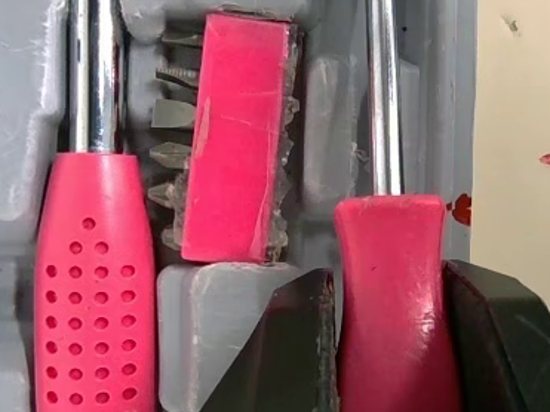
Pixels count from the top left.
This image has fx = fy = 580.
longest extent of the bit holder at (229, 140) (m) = 0.045
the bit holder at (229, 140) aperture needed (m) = 0.016
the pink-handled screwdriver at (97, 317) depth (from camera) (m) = 0.101
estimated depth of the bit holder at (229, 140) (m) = 0.103
